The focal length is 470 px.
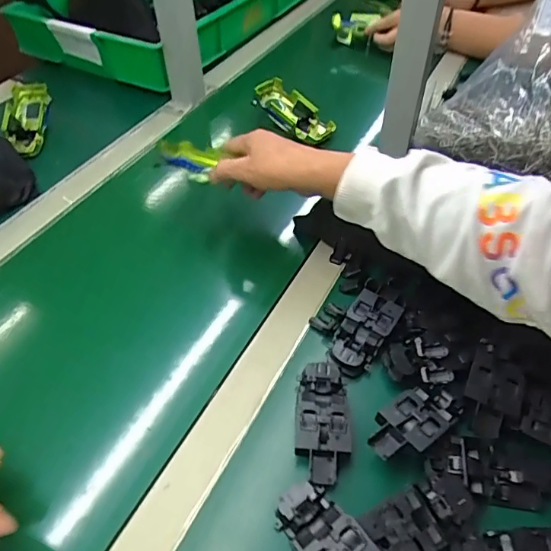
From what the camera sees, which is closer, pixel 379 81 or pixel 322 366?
pixel 322 366

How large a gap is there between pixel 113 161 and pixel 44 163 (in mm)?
110

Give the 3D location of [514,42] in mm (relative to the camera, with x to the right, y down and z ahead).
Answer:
(270, -263, 532)

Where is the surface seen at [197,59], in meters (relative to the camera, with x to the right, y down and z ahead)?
(-0.118, -0.327, 0.715)

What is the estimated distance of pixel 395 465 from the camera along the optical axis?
1.212ft

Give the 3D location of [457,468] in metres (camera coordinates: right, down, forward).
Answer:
(0.138, 0.147, 0.359)

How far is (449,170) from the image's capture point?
39.6cm

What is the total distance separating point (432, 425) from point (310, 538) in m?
0.13

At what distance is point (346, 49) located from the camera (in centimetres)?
99.8

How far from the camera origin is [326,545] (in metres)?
0.32

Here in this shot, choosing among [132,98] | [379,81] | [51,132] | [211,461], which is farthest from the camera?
[379,81]

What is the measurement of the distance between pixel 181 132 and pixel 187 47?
144mm

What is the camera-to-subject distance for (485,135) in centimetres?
55.6

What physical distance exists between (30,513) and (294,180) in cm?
37.2

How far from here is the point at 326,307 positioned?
0.47 metres

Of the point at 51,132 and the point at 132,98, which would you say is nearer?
the point at 51,132

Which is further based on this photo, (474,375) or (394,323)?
(394,323)

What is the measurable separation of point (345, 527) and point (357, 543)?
12mm

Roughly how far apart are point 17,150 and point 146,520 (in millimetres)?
551

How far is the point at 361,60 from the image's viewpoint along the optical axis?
1.00m

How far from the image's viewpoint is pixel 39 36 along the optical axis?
0.85 meters

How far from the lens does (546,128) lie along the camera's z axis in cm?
52.4

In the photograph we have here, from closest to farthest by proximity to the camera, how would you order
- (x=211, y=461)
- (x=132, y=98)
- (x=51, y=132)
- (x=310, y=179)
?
(x=211, y=461), (x=310, y=179), (x=51, y=132), (x=132, y=98)
